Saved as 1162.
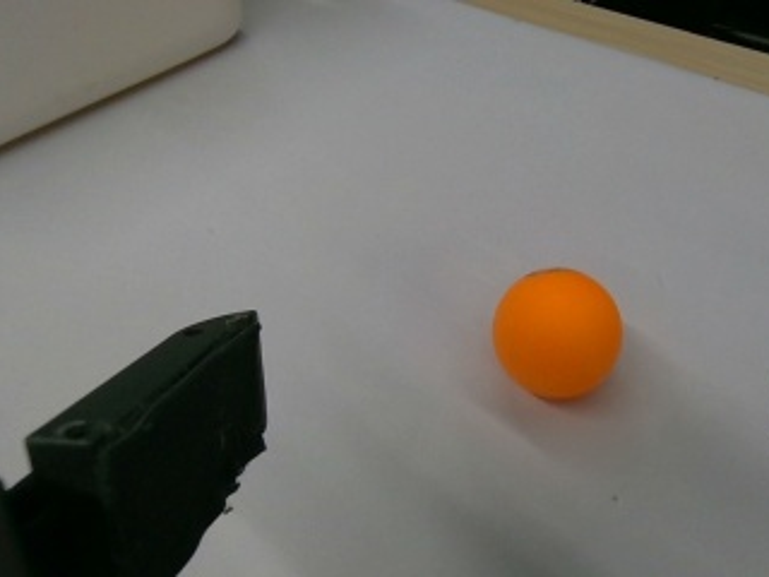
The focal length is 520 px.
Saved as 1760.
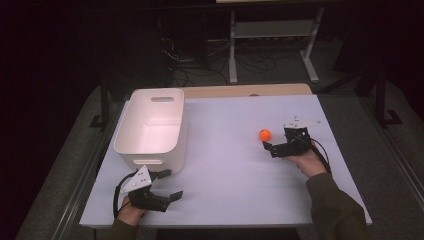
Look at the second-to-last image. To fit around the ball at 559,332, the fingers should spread 0.04 m.
